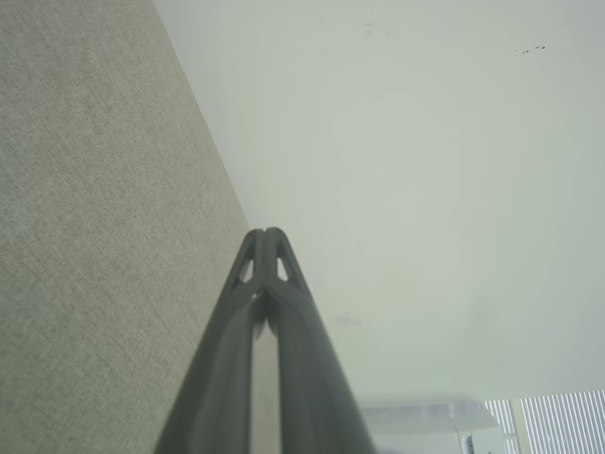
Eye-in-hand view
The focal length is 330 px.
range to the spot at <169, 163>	290 mm.
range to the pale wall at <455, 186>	706 mm.
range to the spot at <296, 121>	612 mm.
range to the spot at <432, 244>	798 mm.
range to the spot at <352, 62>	556 mm.
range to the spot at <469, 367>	1020 mm.
